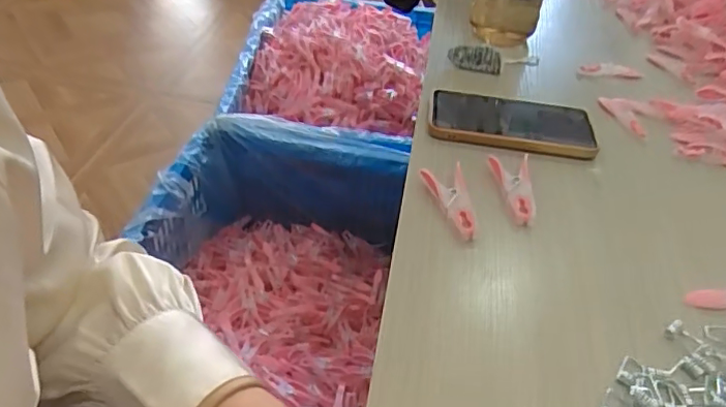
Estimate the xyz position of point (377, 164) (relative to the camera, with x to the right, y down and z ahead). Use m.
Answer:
(0.027, -0.070, 1.055)

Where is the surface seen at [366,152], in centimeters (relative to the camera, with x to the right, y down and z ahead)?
(0.7, -9.2, 105.1)

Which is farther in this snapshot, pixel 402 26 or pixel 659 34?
pixel 402 26

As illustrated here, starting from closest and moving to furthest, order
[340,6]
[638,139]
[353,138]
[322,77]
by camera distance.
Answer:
[638,139], [353,138], [322,77], [340,6]

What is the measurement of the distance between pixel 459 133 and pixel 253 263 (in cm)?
61.9

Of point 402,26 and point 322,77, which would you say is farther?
point 402,26

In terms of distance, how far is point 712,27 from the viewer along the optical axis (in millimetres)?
735

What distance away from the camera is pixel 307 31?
1.35 metres

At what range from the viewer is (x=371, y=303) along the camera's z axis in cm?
102.0

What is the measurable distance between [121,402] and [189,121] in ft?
4.93

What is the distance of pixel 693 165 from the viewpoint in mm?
541

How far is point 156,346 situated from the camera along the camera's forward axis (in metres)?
0.32

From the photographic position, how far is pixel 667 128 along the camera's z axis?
22.80 inches

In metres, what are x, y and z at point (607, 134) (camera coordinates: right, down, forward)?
(0.240, -0.067, 0.566)

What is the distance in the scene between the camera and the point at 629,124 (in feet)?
1.87

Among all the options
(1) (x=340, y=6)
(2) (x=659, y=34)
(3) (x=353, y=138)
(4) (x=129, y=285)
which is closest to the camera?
(4) (x=129, y=285)

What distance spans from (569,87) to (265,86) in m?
0.73

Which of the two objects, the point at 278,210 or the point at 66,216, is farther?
the point at 278,210

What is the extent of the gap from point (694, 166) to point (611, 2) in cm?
39.1

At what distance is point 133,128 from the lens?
1.74 meters

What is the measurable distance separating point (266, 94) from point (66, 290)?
94.3 centimetres

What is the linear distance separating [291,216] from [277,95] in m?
0.26

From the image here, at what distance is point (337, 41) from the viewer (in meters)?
1.32
